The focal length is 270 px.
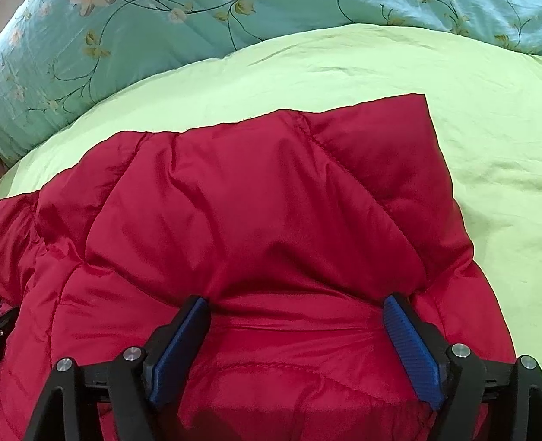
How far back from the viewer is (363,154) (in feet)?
0.340

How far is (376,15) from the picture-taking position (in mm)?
299

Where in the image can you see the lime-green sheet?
(526, 190)

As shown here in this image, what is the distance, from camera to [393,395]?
0.253ft

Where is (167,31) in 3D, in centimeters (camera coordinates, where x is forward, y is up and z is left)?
(32.7, 30.5, 17.4)

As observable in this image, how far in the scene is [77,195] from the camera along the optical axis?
12.9cm

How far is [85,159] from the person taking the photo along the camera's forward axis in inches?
5.34

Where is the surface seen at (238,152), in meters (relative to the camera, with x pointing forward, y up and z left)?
(0.115, 0.030, 0.015)

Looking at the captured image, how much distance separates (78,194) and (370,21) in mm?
437

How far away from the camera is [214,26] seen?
13.03 inches

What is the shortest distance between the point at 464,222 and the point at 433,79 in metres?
0.196

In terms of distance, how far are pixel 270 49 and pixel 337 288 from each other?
1.195 ft

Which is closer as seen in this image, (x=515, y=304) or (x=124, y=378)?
(x=124, y=378)

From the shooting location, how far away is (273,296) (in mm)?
109

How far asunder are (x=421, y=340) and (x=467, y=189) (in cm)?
14.6

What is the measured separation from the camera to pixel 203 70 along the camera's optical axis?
35.8cm

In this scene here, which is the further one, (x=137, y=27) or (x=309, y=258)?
(x=137, y=27)

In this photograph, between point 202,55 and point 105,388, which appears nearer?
point 105,388
